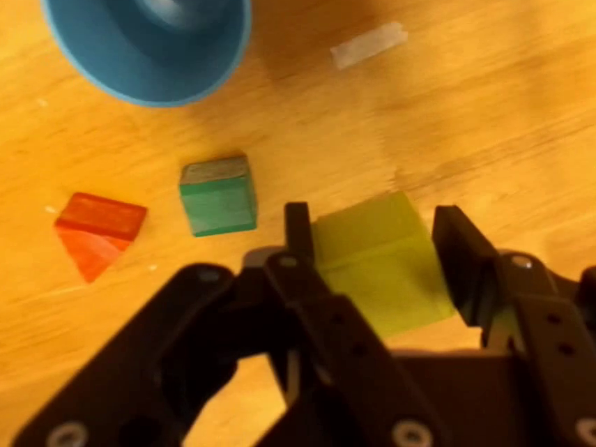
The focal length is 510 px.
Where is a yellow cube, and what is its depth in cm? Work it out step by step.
Location: (386, 273)
Endpoints: (357, 203), (401, 332)
Span in the image = sqrt((401 - 357)^2 + (332 - 203)^2) = 136 px
Real span: about 4.1 cm
Distance = focal length * real span / span in the image = 510 * 4.1 / 136 = 15.4 cm
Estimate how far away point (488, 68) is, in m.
0.28
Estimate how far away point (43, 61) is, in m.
0.28
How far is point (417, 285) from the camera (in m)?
0.15
